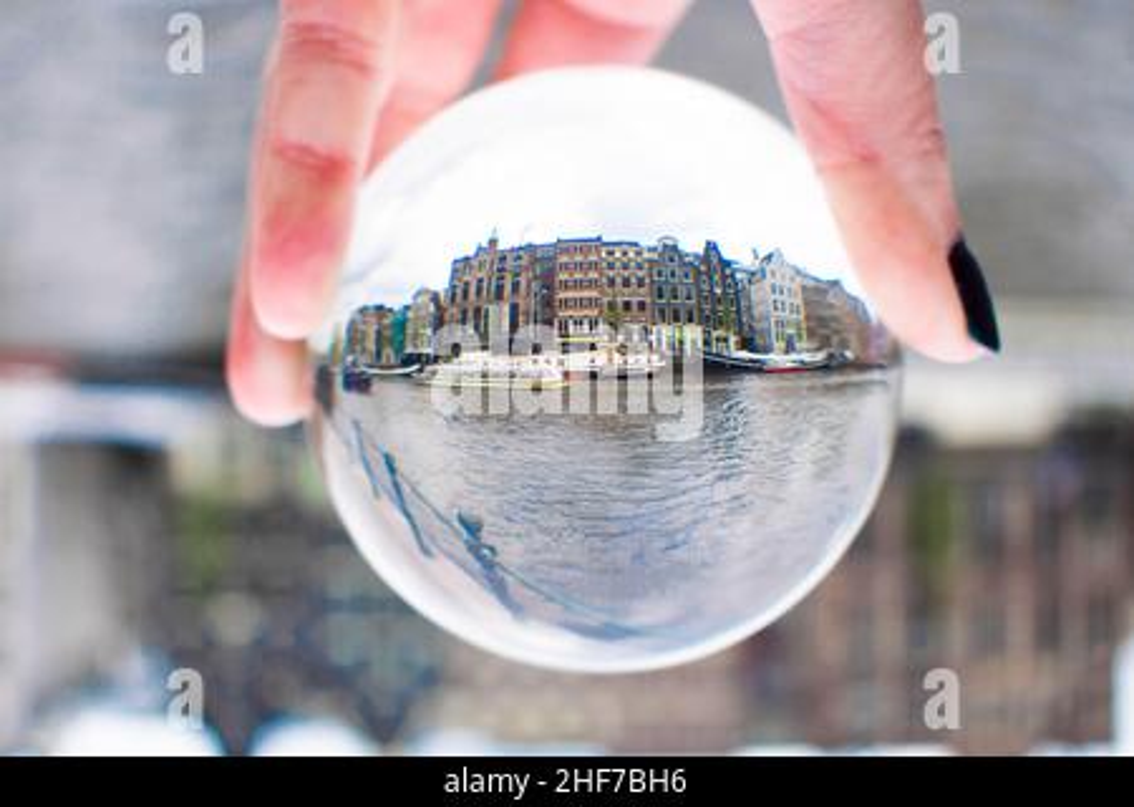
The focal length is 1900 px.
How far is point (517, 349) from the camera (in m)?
0.242
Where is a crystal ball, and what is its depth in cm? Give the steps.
Location: (603, 371)
Edges: (568, 69), (638, 669)
Size in the image = √((638 - 568)² + (669 - 69)²) = 604 px
Physical size ≈ 8.0 cm
Depth = focal length · physical size / size in the image = 1900 · 8.0 / 604 = 25.2 cm
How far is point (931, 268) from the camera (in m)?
0.276
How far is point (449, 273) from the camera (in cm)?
24.7
